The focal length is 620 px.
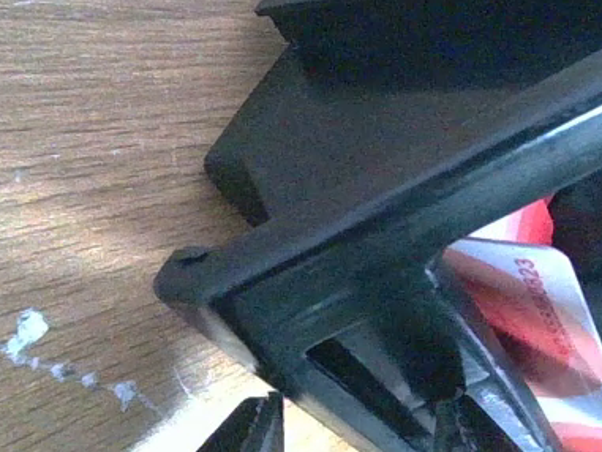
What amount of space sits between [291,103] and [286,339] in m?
0.040

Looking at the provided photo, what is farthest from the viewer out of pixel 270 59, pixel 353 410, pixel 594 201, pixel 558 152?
pixel 594 201

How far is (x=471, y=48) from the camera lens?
0.075 meters

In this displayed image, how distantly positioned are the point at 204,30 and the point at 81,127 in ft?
0.086

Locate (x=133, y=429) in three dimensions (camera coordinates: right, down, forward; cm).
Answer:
(-2.5, 3.1, 9.7)

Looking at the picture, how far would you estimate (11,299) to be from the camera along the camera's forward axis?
0.268 feet

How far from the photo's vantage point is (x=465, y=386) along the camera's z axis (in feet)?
0.280

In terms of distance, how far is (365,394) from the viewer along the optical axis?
0.265 ft

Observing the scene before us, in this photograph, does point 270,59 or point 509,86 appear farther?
point 270,59

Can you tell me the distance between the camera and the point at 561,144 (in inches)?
2.19

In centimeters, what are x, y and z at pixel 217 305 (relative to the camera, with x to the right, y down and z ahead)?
(-0.9, 0.8, 6.6)

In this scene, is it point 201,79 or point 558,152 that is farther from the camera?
point 201,79

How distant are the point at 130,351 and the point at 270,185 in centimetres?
3.4

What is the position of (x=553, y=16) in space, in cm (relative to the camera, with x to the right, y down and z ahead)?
(3.0, -2.5, 7.0)

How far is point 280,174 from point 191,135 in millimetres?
23

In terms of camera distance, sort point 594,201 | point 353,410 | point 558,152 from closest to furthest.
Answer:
point 558,152 < point 353,410 < point 594,201

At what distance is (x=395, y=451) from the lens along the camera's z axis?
0.297ft

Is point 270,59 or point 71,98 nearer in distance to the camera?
point 71,98

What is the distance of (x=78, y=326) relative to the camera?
0.291 feet

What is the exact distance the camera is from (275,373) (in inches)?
2.93

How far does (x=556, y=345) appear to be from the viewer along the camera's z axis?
9.0 cm

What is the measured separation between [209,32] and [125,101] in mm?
19

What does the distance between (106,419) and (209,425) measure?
0.067 feet
